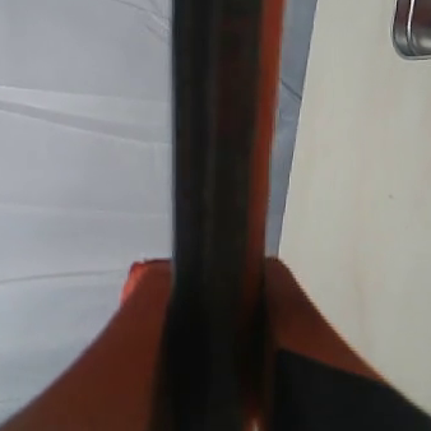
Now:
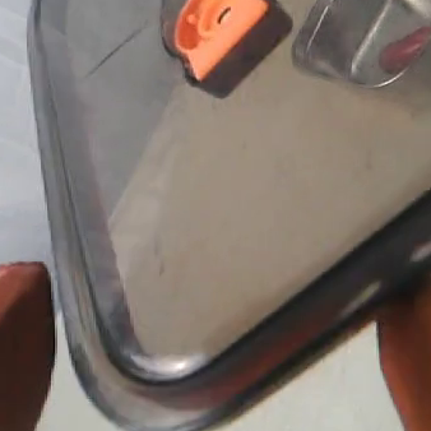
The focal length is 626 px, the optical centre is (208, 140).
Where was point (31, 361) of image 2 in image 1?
on the gripper
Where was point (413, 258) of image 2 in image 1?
moved
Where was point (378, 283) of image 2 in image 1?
moved
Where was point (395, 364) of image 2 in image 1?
on the gripper
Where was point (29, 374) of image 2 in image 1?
on the gripper
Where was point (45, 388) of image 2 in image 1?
on the gripper
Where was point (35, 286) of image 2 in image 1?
on the gripper
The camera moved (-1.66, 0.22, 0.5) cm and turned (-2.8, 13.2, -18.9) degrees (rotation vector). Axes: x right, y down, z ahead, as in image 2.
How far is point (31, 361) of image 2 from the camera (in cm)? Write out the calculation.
In image 1: it moves with the camera, so can't triangulate
Estimated depth ≈ 10.6 cm
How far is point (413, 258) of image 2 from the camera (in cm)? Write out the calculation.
In image 1: it moved, so can't triangulate
Estimated depth ≈ 10.8 cm
